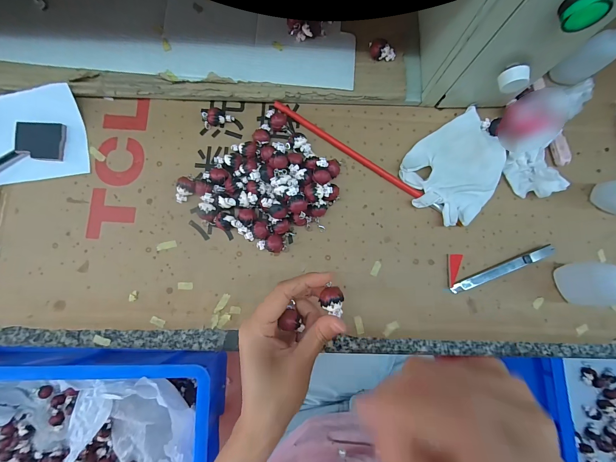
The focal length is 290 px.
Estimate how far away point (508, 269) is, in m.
0.315
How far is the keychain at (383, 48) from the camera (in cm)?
32.9
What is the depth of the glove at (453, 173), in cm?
33.0
